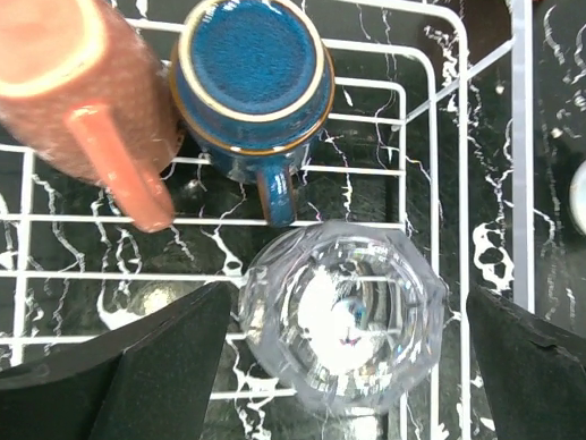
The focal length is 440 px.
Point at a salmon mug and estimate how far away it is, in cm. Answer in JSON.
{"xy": [78, 89], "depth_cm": 14.0}
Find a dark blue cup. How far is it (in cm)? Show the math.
Location: (253, 75)
Endpoints: (169, 75), (322, 125)
Apparent size = √((322 − 169)² + (125 − 75)²) = 161 px
True size ≈ 5.9 cm
Depth = focal length × true size / apparent size = 440 × 5.9 / 161 = 16.1 cm
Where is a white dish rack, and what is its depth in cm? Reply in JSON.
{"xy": [16, 340], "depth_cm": 22.2}
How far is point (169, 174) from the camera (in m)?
0.245
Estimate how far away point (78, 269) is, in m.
0.234
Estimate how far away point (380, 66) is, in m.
0.275
